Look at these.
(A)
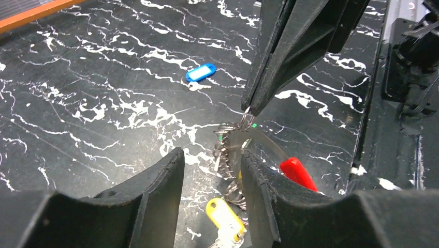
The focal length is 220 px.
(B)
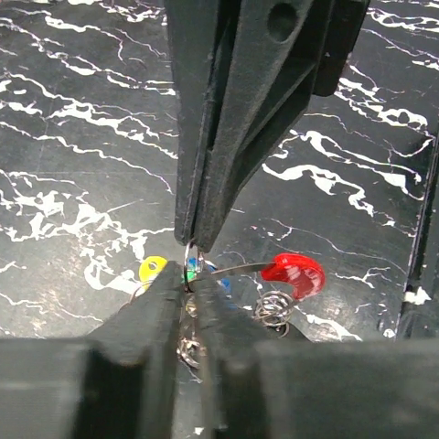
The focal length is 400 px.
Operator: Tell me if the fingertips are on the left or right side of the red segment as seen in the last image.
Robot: left
